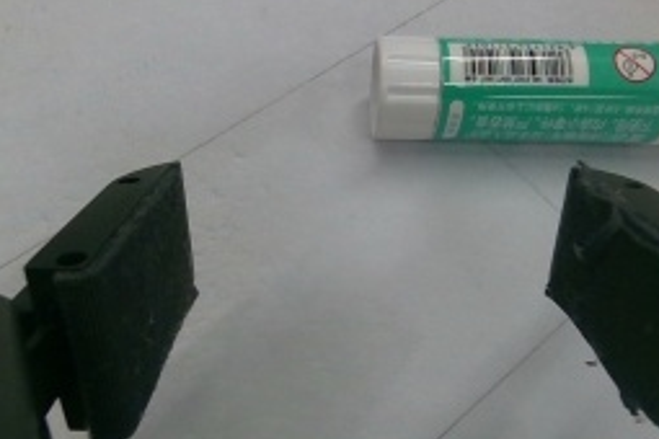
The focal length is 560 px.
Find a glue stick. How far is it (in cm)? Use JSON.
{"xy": [577, 89], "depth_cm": 13.0}
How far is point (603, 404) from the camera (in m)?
0.12
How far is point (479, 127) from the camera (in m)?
0.14
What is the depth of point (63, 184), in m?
0.14
